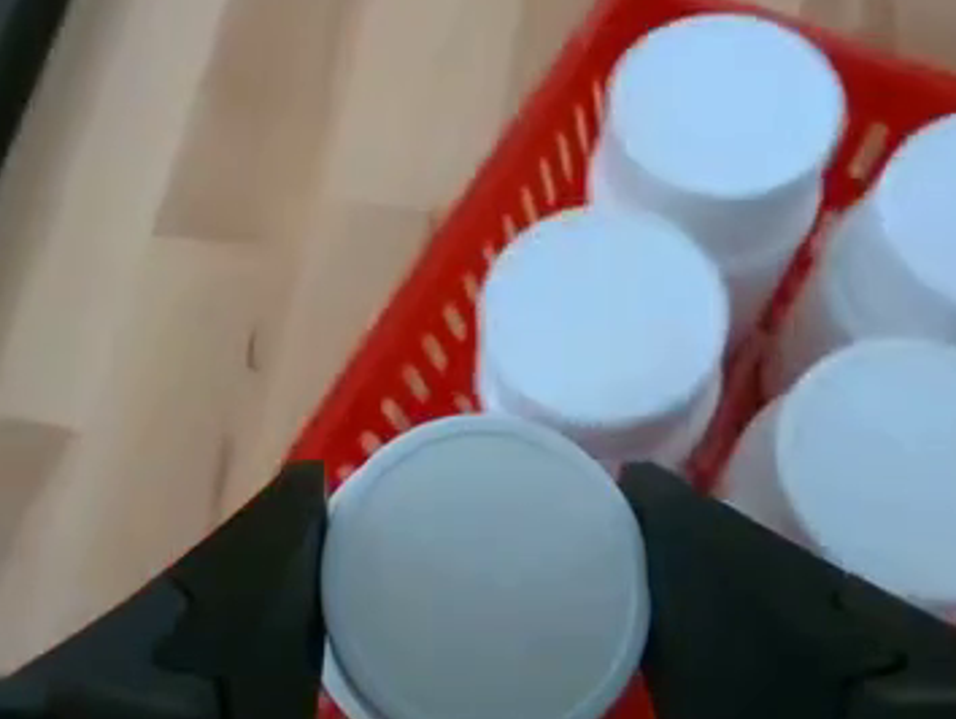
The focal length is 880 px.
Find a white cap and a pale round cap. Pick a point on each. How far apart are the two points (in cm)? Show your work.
White cap: at (482, 547), depth ≈ 9.1 cm
Pale round cap: at (919, 452), depth ≈ 11.1 cm
Gap in the image plane ≈ 5.9 cm
Depth gap = 11.1 - 9.1 = 2.0 cm
Total distance = sqrt(gap in the image plane^2 + depth gap^2) = sqrt(5.9^2 + 2.0^2) = 6.2 cm
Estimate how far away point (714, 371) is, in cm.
12.4
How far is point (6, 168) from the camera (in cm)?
25.1
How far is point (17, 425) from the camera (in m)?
0.219
